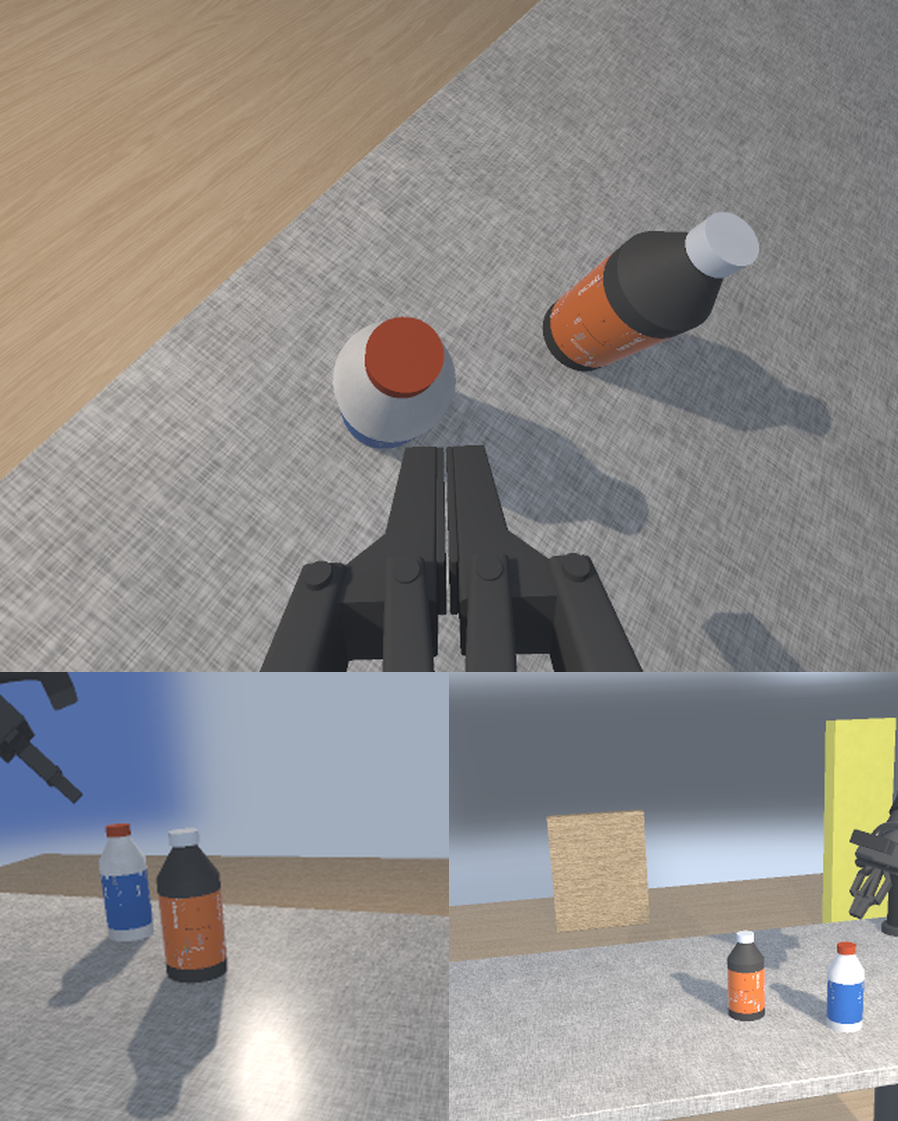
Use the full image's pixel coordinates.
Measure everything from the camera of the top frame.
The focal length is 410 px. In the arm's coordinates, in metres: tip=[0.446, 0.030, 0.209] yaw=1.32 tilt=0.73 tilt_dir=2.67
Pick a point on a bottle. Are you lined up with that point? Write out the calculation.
Bottle: pixel (400, 373)
Where the gripper would land if lowered vertically: (394, 469)
Gap right in the image: about -0.010 m
Gap up in the image: about 0.034 m
Image right, in the arm's axes = (cos(yaw), sin(yaw)) = (cos(1.32), sin(1.32)) = (0.248, 0.969)
Image up, in the arm's axes = (-sin(yaw), cos(yaw)) = (-0.969, 0.248)
Move = gap right * image right + gap up * image up = -0.010 * (0.248, 0.969) + 0.034 * (-0.969, 0.248) = (-0.035, -0.001) m
New position = tip + move = (0.446, 0.030) + (-0.035, -0.001) = (0.411, 0.029) m
Distance to move = sqrt((-0.035)^2 + (-0.001)^2) = 0.035 m
Lined up (within 0.02 m)? 0.035 >= 0.02, so no
